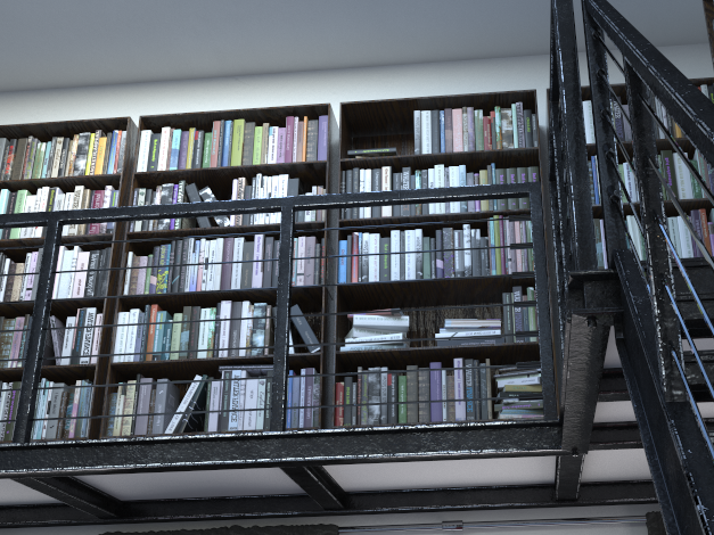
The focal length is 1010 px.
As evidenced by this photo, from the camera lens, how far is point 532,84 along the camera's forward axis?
4629 millimetres

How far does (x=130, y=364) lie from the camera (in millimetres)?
4090

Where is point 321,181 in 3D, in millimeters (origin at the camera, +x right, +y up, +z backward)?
(-153, 379, -4461)

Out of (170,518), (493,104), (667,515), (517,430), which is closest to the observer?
(667,515)

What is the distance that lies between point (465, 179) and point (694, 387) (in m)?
2.60

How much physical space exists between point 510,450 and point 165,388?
1576 mm

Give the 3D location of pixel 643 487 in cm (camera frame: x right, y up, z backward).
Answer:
(109, -84, -378)

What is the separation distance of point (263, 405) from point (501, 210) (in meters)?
1.22

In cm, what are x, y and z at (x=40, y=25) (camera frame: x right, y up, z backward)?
(-140, 108, -459)

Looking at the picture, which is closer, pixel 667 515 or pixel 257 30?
pixel 667 515

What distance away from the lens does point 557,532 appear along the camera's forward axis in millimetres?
3819

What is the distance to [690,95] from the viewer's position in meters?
1.12

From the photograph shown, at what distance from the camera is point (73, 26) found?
4.59 metres

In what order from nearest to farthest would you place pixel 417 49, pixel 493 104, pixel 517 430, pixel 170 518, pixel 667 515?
pixel 667 515 < pixel 517 430 < pixel 170 518 < pixel 493 104 < pixel 417 49

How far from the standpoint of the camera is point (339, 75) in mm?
4819

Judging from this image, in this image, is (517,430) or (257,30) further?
(257,30)

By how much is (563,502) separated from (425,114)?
172 cm

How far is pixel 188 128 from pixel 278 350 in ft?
5.51

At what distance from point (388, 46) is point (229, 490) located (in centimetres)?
211

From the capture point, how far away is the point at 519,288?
3970 millimetres

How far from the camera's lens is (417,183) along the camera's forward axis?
422 cm

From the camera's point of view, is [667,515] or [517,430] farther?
[517,430]

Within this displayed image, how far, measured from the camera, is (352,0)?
4361 millimetres
